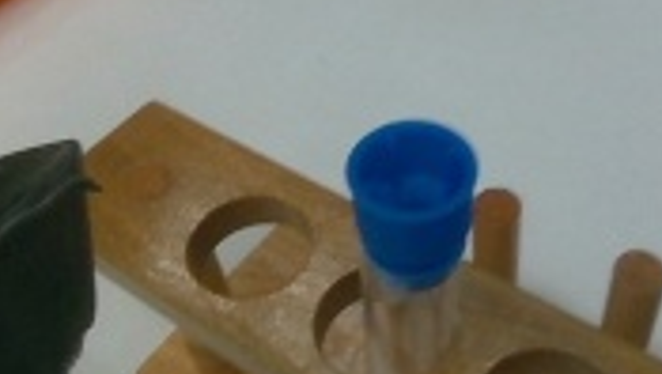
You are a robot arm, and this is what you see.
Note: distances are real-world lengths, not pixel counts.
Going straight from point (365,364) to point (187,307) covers 0.033 meters.
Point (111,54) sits 0.329 meters from the camera.
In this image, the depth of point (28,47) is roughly 0.341 meters.
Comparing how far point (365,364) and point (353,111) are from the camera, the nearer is point (365,364).
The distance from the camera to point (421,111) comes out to 0.285 meters.
